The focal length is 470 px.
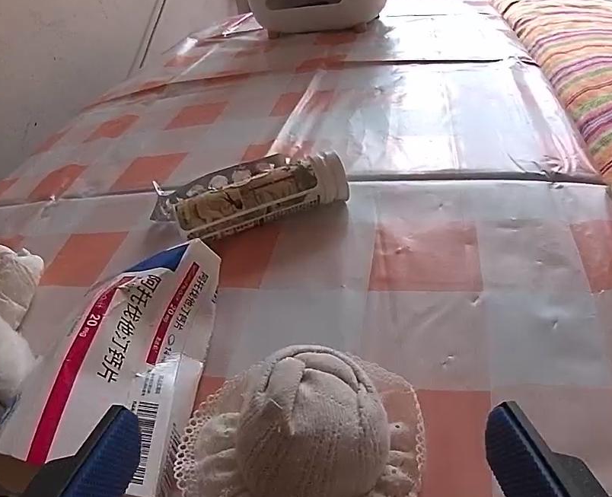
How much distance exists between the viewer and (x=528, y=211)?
251 mm

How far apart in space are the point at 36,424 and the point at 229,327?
0.106m

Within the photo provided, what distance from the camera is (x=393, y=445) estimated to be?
15.1 centimetres

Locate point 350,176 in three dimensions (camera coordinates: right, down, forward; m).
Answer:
(0.030, -0.049, 0.311)

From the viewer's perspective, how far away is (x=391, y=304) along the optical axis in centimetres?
21.5

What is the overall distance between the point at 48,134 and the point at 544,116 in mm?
763

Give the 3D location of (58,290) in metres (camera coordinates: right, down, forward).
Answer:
(-0.160, 0.024, 0.273)

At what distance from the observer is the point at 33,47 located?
665 millimetres

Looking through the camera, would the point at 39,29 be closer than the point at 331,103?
No

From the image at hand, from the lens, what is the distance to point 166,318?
201 mm

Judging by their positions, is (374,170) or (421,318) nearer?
(421,318)

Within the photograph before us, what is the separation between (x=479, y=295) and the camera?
0.686ft

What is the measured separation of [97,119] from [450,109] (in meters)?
0.413

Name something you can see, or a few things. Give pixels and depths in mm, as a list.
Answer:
- torn medicine box (116, 367): 171 mm

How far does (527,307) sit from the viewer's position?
198 mm

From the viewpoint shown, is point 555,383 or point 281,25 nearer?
point 555,383

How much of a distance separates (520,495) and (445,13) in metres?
0.731

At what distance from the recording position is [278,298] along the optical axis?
23.2 centimetres
